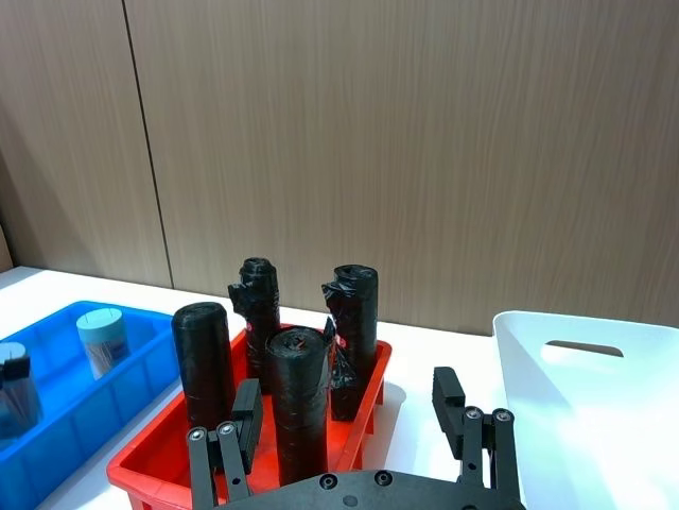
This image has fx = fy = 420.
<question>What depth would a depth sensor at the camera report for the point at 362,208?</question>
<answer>Around 0.600 m.</answer>
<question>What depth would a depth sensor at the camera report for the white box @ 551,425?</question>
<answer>Around 0.441 m.</answer>
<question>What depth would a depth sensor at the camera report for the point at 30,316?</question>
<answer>Around 0.680 m.</answer>
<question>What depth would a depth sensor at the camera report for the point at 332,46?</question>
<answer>Around 0.534 m.</answer>
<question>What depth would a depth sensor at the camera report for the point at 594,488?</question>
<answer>Around 0.375 m.</answer>
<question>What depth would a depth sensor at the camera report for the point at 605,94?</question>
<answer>Around 0.463 m.</answer>
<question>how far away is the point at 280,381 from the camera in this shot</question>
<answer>Estimated at 0.296 m.</answer>
